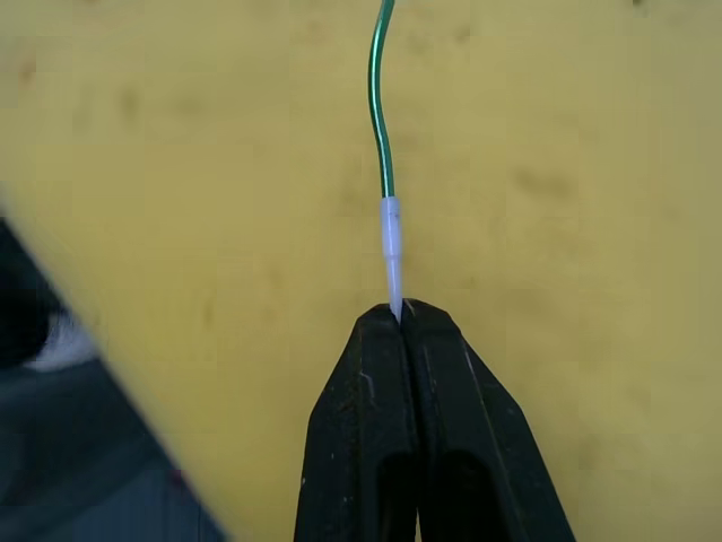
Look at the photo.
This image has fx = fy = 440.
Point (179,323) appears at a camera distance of 11.8 cm.
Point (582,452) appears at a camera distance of 10.9 cm.
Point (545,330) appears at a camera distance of 12.1 cm.
